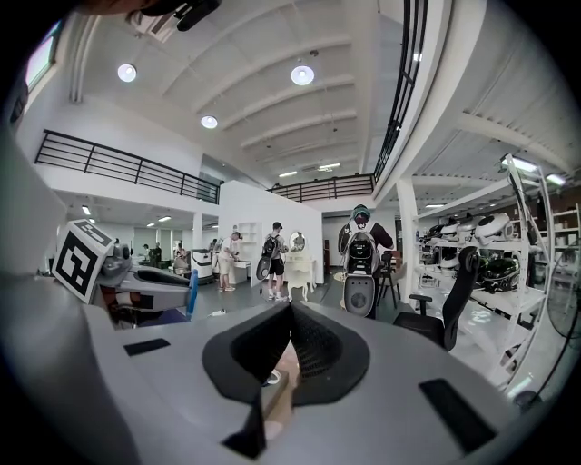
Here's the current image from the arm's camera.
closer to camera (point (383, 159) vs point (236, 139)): point (383, 159)
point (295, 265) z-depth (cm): 351
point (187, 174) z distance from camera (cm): 384
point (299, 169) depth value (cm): 798
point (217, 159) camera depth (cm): 505
